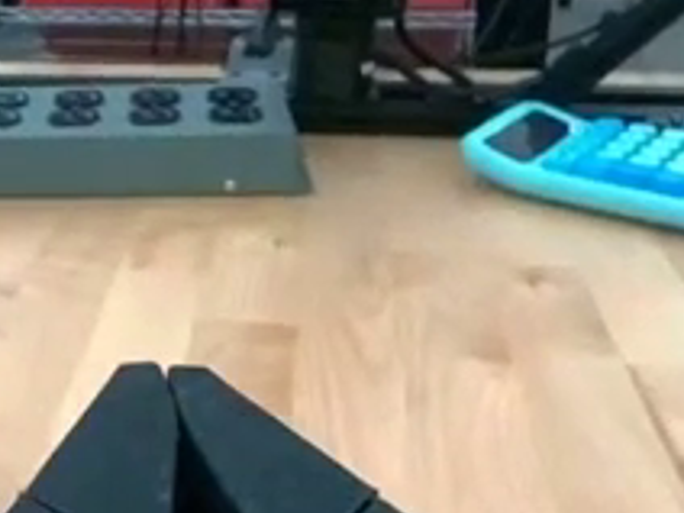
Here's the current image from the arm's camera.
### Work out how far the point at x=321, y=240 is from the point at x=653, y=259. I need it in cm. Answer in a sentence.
Between the point at x=321, y=240 and the point at x=653, y=259, the distance is 16.6 centimetres.

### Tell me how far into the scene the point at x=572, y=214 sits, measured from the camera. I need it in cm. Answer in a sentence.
The point at x=572, y=214 has a depth from the camera of 63.1 centimetres.

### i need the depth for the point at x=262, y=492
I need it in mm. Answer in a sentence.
From the lens, the point at x=262, y=492 is about 78 millimetres away.

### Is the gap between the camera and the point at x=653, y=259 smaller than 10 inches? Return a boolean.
false

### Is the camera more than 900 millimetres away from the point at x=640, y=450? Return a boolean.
false

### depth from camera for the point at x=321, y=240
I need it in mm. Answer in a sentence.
The point at x=321, y=240 sits 584 millimetres from the camera.

